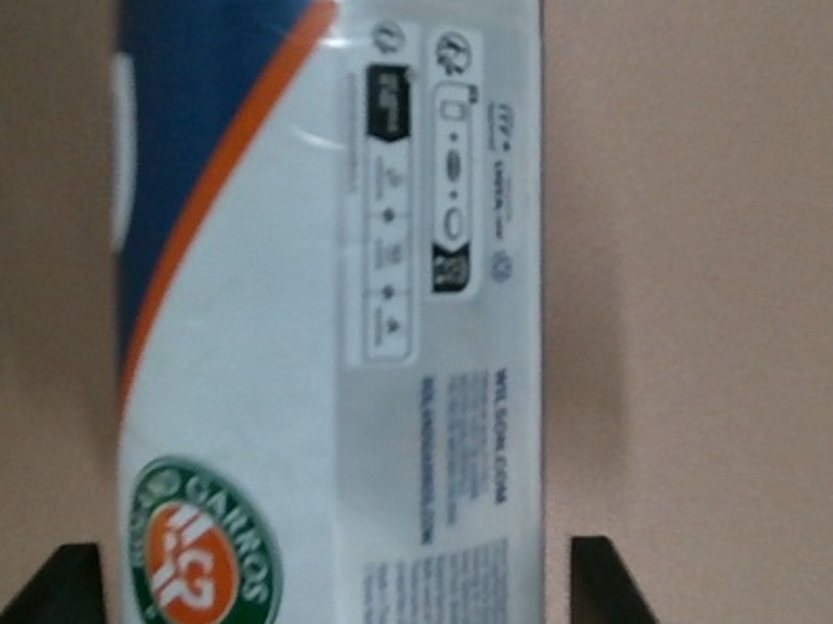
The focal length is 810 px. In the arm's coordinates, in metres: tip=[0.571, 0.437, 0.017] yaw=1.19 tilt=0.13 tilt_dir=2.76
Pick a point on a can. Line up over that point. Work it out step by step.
Can: pixel (329, 61)
Going straight down, the gripper lands at: (338, 574)
Offset right in the picture: about 0.003 m
Offset up in the picture: about 0.090 m
Picture right, in the arm's axes = (cos(yaw), sin(yaw)) = (cos(1.19), sin(1.19)) = (0.372, 0.928)
Picture up, in the arm's axes = (-sin(yaw), cos(yaw)) = (-0.928, 0.372)
Move = offset right * picture right + offset up * picture up = 0.003 * (0.372, 0.928) + 0.090 * (-0.928, 0.372) = (-0.082, 0.036) m
Goal = tip + move = (0.571, 0.437) + (-0.082, 0.036) = (0.489, 0.473) m
Length of the move = sqrt((-0.082)^2 + 0.036^2) = 0.090 m
Already lined up (within 0.02 m)? 0.090 >= 0.02, so no
